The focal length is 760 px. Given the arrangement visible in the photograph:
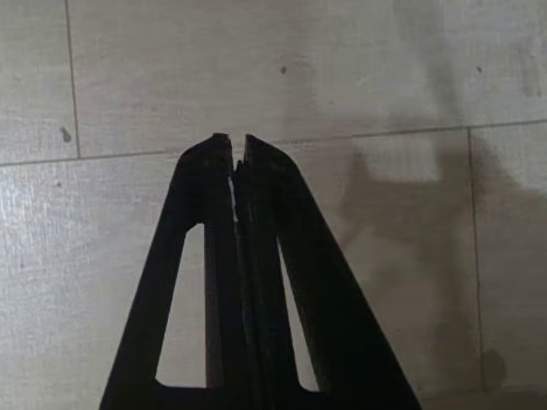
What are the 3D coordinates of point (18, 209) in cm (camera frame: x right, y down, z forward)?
(-19.0, 0.3, 54.5)

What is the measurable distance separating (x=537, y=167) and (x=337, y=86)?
0.16 meters

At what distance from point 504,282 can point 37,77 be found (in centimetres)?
37.8

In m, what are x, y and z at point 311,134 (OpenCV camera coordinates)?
(0.027, -0.053, 0.569)

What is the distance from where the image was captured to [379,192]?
1.895 feet

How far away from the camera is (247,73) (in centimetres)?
56.1

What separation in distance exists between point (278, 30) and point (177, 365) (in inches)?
10.16

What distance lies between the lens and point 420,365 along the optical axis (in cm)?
58.7

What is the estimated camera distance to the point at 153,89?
553mm

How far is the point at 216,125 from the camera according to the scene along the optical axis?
1.835 feet

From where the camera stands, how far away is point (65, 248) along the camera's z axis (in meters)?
0.55

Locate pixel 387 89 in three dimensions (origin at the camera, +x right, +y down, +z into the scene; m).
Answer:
(0.082, -0.086, 0.574)

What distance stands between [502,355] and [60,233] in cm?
34.2

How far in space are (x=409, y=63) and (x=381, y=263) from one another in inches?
5.88

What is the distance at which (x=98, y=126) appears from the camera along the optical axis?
1.803 feet

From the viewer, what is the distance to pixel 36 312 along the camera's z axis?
55.1cm

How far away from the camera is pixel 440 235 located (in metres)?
0.58

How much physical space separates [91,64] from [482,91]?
288 mm
